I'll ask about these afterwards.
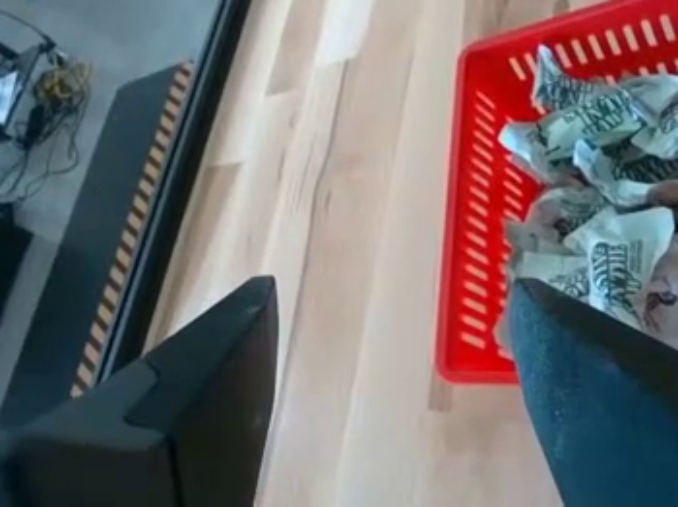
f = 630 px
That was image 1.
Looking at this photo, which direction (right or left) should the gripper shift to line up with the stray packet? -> Right.
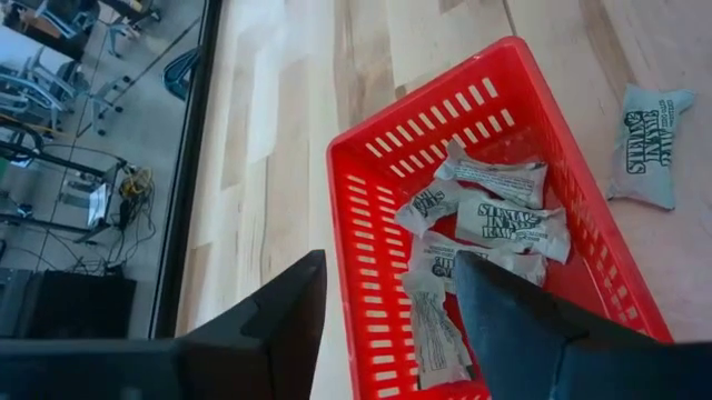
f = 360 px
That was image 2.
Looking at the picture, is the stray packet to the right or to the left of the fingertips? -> Right.
